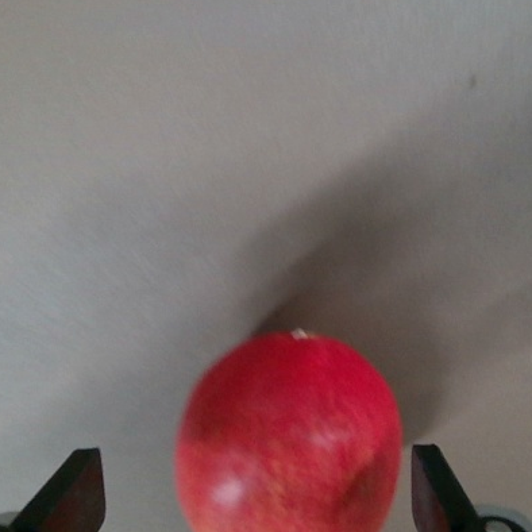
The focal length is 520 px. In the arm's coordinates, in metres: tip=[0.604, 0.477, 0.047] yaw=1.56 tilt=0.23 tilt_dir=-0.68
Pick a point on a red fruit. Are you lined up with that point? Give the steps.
Red fruit: pixel (289, 474)
Where the gripper would land: (257, 455)
Gap right in the picture ≈ 0.014 m
Gap up in the picture ≈ 0.012 m, after correcting for the viewing angle (in raw pixels, the point is below the landing spot)
Picture right, in the arm's axes = (cos(yaw), sin(yaw)) = (cos(1.56), sin(1.56)) = (0.011, 1.000)
Picture up, in the arm's axes = (-sin(yaw), cos(yaw)) = (-1.000, 0.011)
Move = gap right × picture right + gap up × picture up = 0.014 × (0.011, 1.000) + 0.012 × (-1.000, 0.011) = (-0.012, 0.014) m
New position = tip + move = (0.604, 0.477) + (-0.012, 0.014) = (0.592, 0.491) m
Length of the move = √((-0.012)² + 0.014²) = 0.018 m
Lined up (within 0.02 m)? 0.018 < 0.02, so yes
